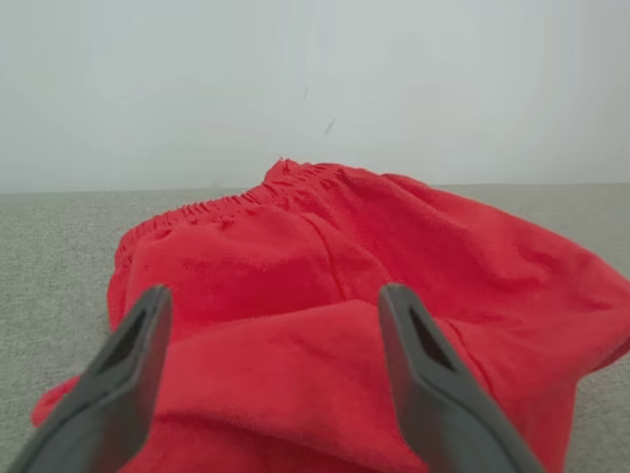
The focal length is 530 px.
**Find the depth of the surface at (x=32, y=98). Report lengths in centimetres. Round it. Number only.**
44

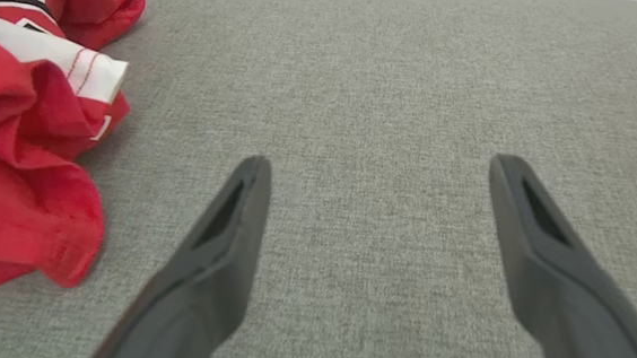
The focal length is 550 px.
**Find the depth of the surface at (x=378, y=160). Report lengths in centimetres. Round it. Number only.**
22

